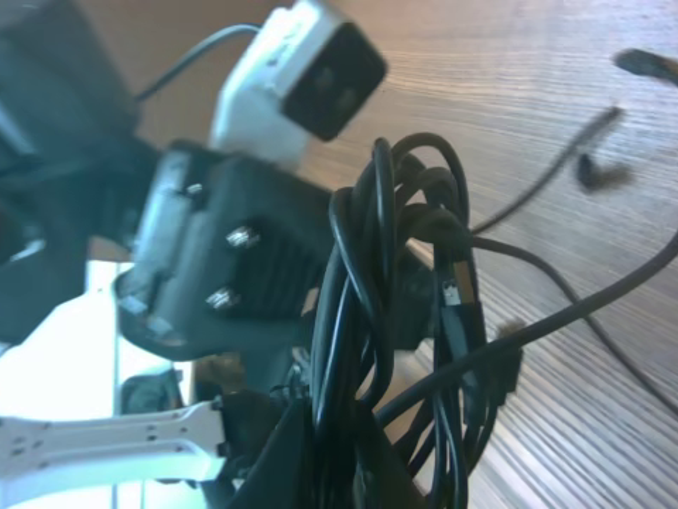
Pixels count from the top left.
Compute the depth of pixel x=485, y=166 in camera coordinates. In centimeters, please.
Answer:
Its depth is about 36.3 centimeters.
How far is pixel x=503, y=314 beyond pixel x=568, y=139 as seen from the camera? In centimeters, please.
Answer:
Approximately 4.6 centimeters.
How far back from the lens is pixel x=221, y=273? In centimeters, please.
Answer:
Looks like 14.7 centimeters.
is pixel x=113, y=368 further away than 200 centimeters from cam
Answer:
Yes
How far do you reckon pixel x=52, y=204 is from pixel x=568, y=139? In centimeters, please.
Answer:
roughly 29.8 centimeters
